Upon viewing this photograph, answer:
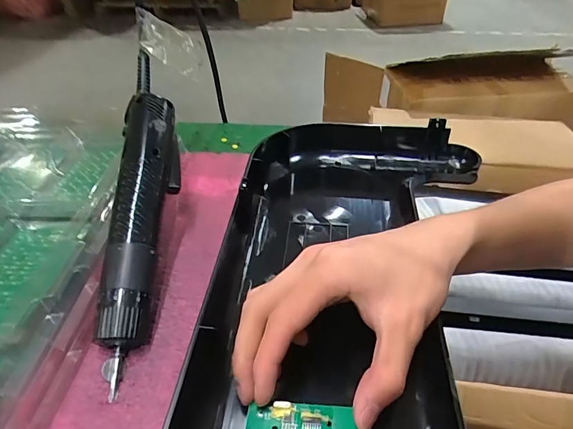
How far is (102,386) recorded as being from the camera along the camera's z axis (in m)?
0.25

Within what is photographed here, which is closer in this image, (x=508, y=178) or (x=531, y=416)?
(x=531, y=416)

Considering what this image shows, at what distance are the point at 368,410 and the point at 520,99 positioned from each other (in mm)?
1159

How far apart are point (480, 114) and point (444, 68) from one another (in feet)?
0.54

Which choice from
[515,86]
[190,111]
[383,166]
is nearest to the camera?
[383,166]

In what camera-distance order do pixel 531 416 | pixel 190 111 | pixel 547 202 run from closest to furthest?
1. pixel 547 202
2. pixel 531 416
3. pixel 190 111

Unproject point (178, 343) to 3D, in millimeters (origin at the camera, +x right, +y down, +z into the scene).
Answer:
(-70, 84, 270)

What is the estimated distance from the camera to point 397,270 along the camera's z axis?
22.9 centimetres

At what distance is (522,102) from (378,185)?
0.93 meters

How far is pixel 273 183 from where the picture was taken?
1.279 ft

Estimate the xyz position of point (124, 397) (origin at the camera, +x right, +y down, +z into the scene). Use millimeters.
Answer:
(-95, 108, 245)

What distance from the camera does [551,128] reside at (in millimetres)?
1107

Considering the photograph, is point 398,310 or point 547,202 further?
point 547,202

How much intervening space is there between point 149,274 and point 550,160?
1227mm

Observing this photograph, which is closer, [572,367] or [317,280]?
[317,280]

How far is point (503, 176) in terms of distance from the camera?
0.90 metres

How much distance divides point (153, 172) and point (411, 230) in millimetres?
188

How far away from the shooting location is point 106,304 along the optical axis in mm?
259

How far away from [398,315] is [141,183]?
0.20 m

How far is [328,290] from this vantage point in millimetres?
219

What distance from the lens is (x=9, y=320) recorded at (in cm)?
25.1

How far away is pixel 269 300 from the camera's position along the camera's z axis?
0.769 ft

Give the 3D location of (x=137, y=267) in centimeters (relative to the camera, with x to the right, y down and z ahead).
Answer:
(-9.8, 3.5, 27.2)
